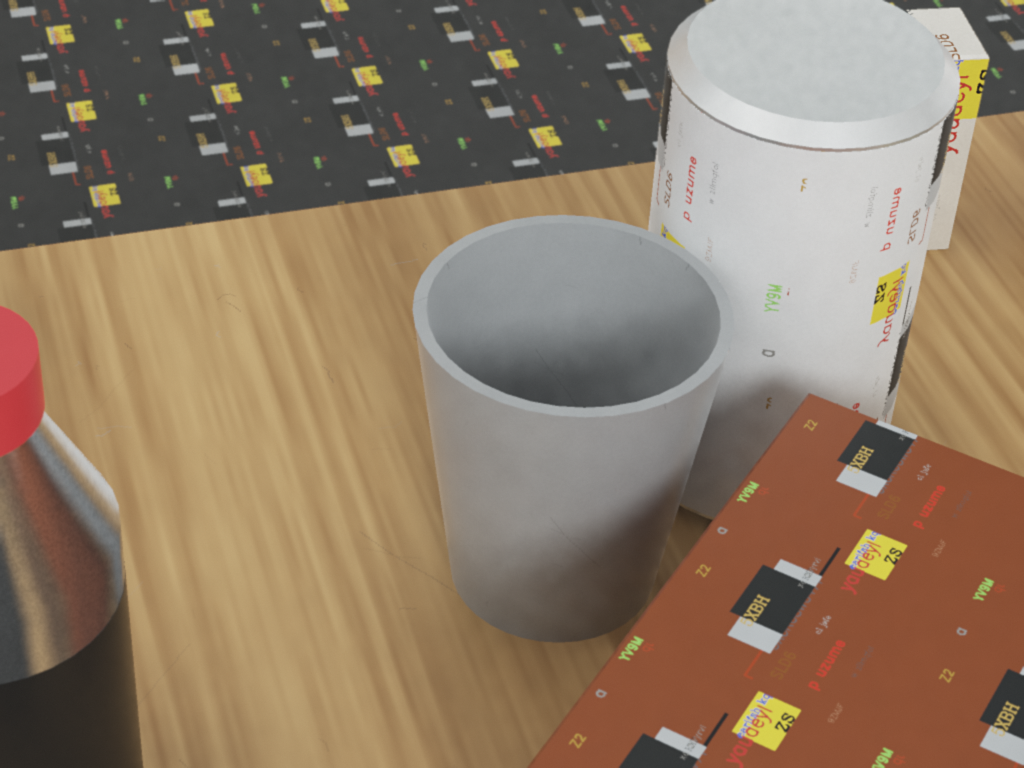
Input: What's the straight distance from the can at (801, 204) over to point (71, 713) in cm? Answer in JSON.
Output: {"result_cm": 19.2}
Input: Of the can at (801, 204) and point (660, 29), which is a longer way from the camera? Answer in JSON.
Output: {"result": "point (660, 29)"}
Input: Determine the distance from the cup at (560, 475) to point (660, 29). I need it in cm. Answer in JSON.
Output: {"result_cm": 204.6}
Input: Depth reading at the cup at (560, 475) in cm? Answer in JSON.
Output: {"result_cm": 48.7}
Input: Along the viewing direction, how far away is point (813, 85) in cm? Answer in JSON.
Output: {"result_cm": 49.7}
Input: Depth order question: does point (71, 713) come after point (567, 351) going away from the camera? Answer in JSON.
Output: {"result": false}
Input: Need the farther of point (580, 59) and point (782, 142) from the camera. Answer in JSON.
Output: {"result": "point (580, 59)"}
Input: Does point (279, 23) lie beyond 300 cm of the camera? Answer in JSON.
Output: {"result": false}
